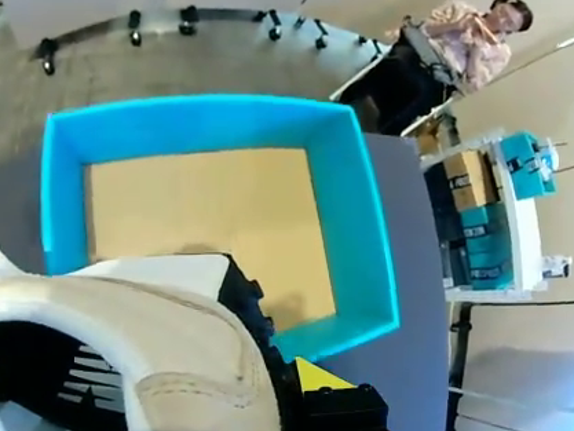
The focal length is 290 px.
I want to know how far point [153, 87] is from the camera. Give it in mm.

It's roughly 1207 millimeters from the lens.

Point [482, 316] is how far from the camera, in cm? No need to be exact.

That's 155 centimeters.

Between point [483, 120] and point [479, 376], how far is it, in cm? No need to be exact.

It comes to 189 centimeters.

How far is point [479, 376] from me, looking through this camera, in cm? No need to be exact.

I'd estimate 141 centimeters.

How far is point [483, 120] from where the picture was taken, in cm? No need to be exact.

It's about 183 centimeters away.

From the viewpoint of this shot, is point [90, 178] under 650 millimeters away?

Yes.

